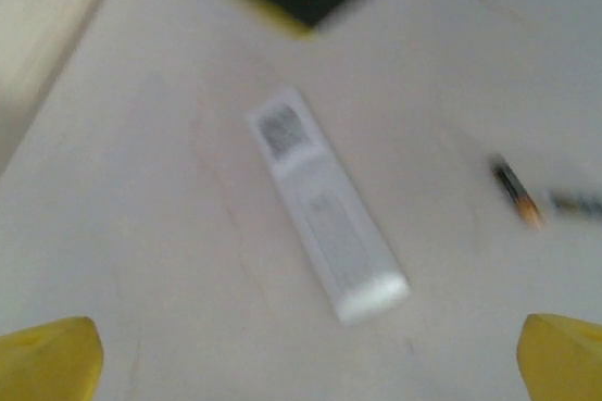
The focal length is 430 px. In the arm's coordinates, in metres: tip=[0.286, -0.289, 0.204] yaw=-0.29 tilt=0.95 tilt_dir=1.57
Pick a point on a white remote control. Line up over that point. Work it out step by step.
White remote control: pixel (362, 279)
Spot straight below the gripper: (427, 363)
Gap right in the picture ~ -0.031 m
Gap up in the picture ~ 0.049 m
Picture right, in the arm's axes = (cos(yaw), sin(yaw)) = (cos(-0.29), sin(-0.29)) = (0.958, -0.286)
Picture up, in the arm's axes = (-sin(yaw), cos(yaw)) = (0.286, 0.958)
Move = gap right * picture right + gap up * picture up = -0.031 * (0.958, -0.286) + 0.049 * (0.286, 0.958) = (-0.016, 0.056) m
New position = tip + move = (0.286, -0.289) + (-0.016, 0.056) = (0.270, -0.233) m
Distance to move = sqrt((-0.016)**2 + 0.056**2) = 0.058 m
Already lined up (within 0.02 m)? 0.058 >= 0.02, so no
